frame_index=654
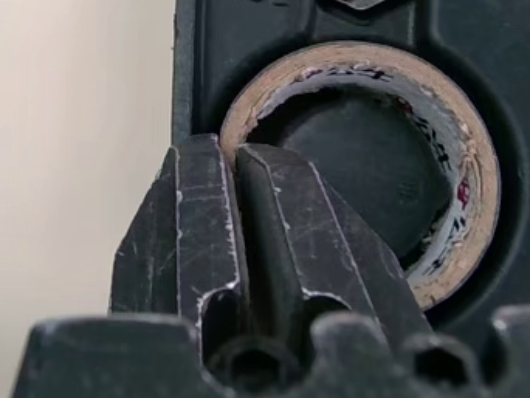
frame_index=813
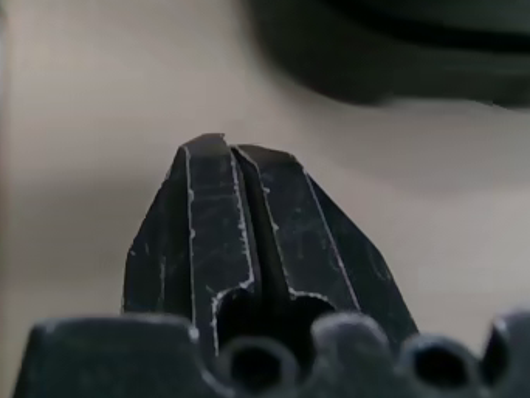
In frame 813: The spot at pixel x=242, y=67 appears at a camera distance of 157 mm.
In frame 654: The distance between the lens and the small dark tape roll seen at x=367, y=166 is 117 mm.
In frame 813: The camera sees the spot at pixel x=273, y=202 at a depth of 75 mm.
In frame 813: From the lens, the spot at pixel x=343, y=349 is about 61 mm away.
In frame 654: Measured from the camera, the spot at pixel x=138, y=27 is 141 mm away.
